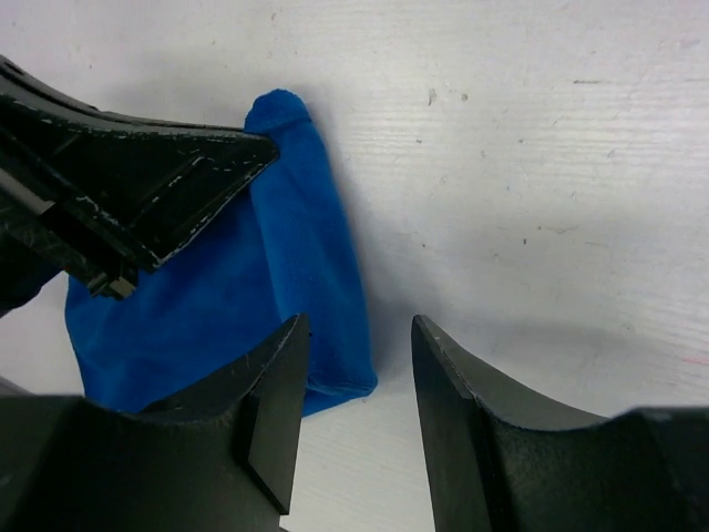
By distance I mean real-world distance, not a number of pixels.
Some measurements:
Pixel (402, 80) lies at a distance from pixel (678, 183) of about 4.8 inches.
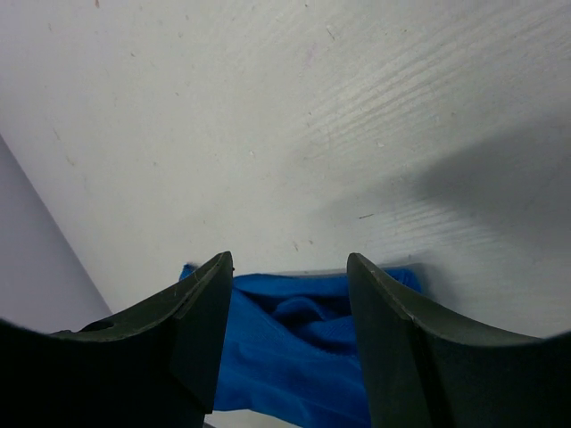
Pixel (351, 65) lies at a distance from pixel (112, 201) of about 14.5 inches.
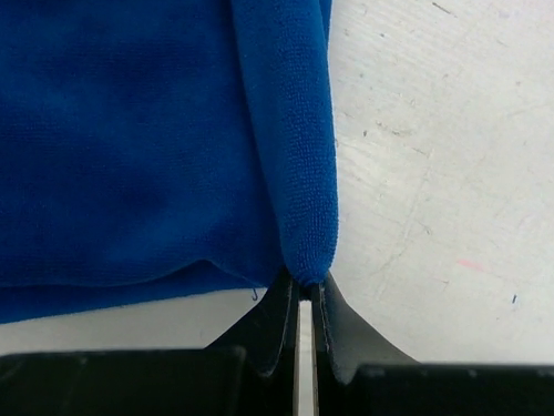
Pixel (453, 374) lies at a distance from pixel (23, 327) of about 6.8 inches.
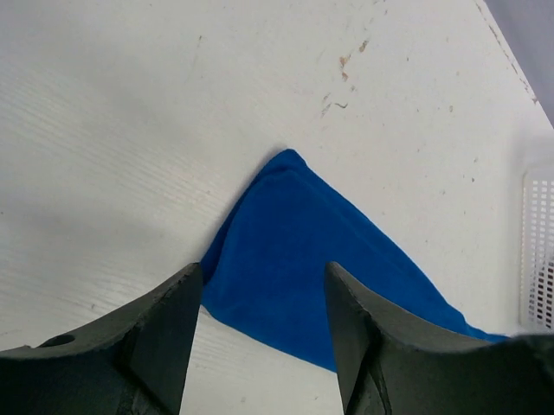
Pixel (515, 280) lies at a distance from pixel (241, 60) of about 22.4 inches.
